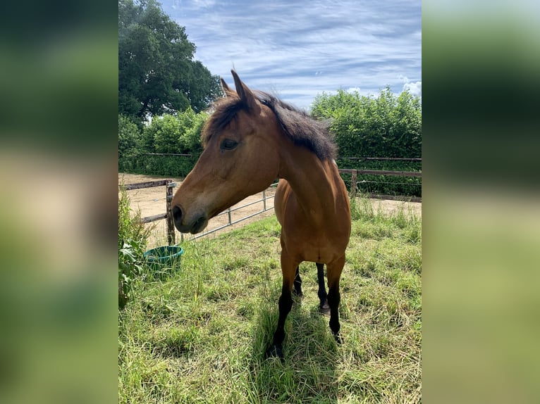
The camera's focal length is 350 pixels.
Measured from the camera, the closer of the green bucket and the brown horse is the brown horse.
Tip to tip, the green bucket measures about 0.41 m.
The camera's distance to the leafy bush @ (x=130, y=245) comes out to 3.24 m.
